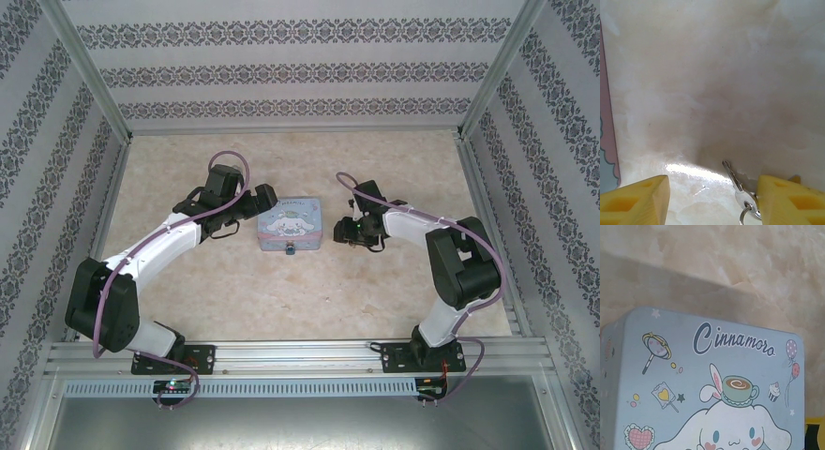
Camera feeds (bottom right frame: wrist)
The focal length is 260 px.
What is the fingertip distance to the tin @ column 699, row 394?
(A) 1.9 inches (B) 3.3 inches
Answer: (B) 3.3 inches
